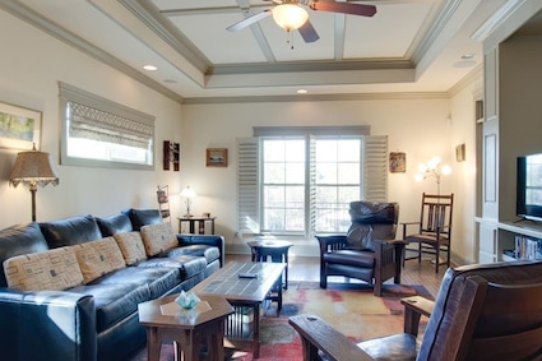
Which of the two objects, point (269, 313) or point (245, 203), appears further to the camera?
point (245, 203)

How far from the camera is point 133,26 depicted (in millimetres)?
3845

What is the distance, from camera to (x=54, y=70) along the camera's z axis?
3718 mm

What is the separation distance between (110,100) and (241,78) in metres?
2.05

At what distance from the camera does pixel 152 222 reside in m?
4.52

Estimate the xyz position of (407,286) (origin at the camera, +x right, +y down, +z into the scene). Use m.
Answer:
(1.64, 1.27, 4.37)

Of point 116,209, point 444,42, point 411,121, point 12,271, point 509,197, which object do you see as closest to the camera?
point 12,271

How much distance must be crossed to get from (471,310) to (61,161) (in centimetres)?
392

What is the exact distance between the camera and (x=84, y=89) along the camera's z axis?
415 cm

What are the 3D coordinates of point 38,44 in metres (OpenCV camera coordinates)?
(-2.15, -1.26, 3.51)

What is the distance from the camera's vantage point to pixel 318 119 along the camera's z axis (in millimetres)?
6297

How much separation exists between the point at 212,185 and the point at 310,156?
1815 mm

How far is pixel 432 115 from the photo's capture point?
19.7 feet

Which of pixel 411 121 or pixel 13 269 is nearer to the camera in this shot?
pixel 13 269

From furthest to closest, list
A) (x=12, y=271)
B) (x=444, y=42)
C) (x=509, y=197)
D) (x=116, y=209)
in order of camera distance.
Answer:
(x=116, y=209) → (x=444, y=42) → (x=509, y=197) → (x=12, y=271)

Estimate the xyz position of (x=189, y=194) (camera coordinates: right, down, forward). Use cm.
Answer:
(-138, 24, 632)

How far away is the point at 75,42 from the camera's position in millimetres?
3926

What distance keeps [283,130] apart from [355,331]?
3954 millimetres

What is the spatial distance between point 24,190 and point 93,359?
75.9 inches

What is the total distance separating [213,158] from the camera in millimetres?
6593

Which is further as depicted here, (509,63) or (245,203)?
(245,203)

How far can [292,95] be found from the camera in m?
6.27

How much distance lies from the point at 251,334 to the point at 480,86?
4.20 metres
